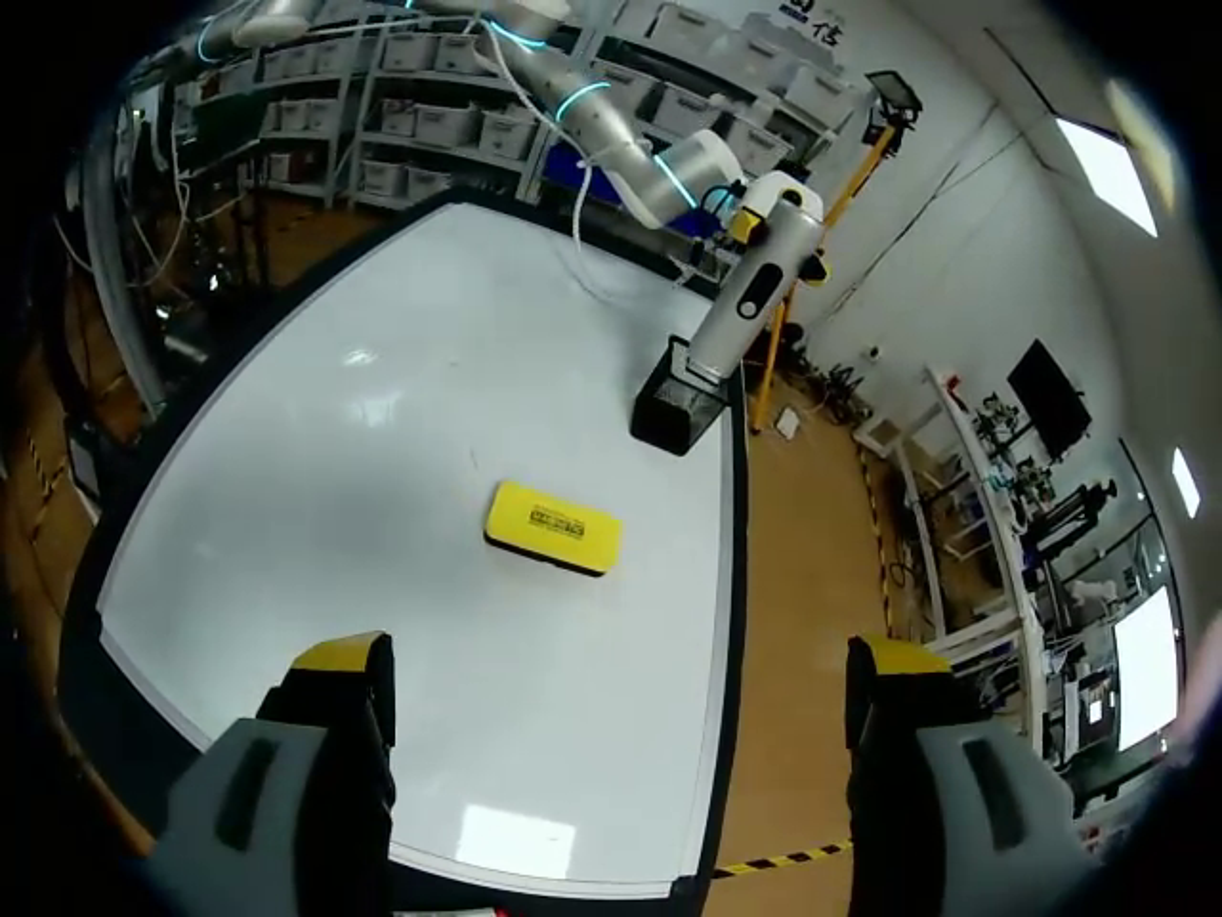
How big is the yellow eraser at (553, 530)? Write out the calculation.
Real size ~ 10.8 cm
Edge pixels: (492, 510), (617, 551)
Apparent size = sqrt((617 - 492)**2 + (551 - 510)**2) = 132 px
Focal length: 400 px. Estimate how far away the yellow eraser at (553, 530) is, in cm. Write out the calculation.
Distance from the camera = focal length * real size / apparent size = 400 * 10.8 / 132 = 32.7 cm
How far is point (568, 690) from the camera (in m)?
0.272
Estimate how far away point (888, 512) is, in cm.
206.2
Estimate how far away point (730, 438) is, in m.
0.513
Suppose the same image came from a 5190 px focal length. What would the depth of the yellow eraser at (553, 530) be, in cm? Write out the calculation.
Distance from the camera = focal length * real size / apparent size = 5190 * 10.8 / 132 = 424.6 cm
